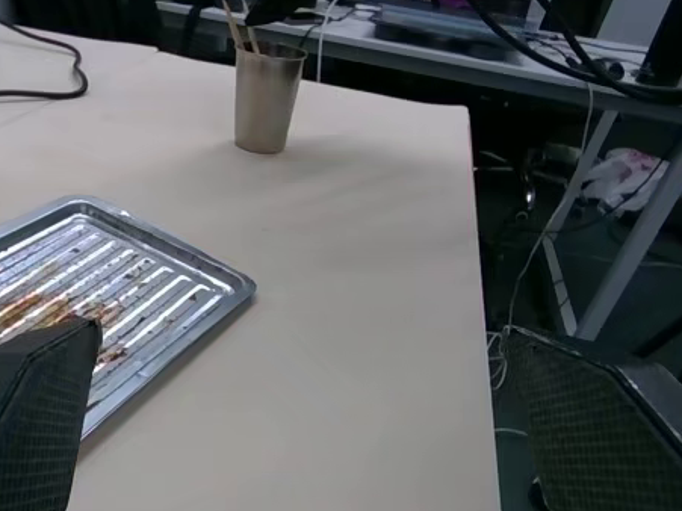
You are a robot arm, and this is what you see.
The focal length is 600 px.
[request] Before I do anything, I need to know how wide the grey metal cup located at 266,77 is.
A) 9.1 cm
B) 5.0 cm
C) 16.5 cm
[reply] B
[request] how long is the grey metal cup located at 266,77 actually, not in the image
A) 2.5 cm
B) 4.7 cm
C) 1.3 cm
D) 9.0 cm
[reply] D
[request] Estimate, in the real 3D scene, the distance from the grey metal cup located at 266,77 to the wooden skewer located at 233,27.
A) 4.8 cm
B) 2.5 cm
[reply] A
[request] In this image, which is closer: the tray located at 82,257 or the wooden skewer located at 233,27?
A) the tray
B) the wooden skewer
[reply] A
